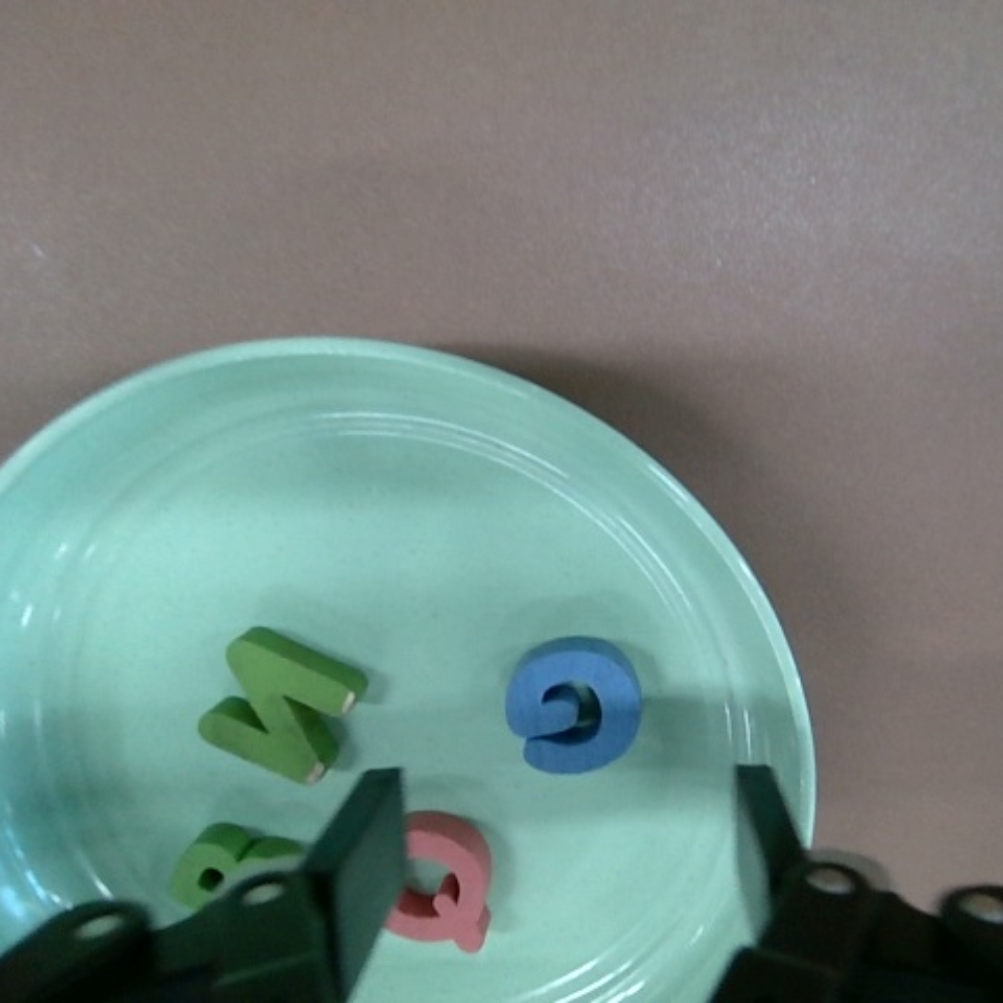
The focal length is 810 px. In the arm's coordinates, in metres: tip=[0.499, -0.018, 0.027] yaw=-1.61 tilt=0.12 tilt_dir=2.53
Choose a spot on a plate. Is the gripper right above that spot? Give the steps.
Plate: at (400, 506)
Spot straight below the gripper: (579, 745)
Gap right in the image ≈ -0.039 m
Gap up in the image ≈ 0.055 m
Image right, in the arm's axes = (cos(yaw), sin(yaw)) = (cos(-1.61), sin(-1.61)) = (-0.039, -0.999)
Image up, in the arm's axes = (-sin(yaw), cos(yaw)) = (0.999, -0.039)
Move = gap right * image right + gap up * image up = -0.039 * (-0.039, -0.999) + 0.055 * (0.999, -0.039) = (0.056, 0.037) m
Goal = tip + move = (0.499, -0.018) + (0.056, 0.037) = (0.555, 0.019) m
Distance to move = sqrt(0.056^2 + 0.037^2) = 0.067 m
Lined up (within 0.02 m)? 0.067 >= 0.02, so no
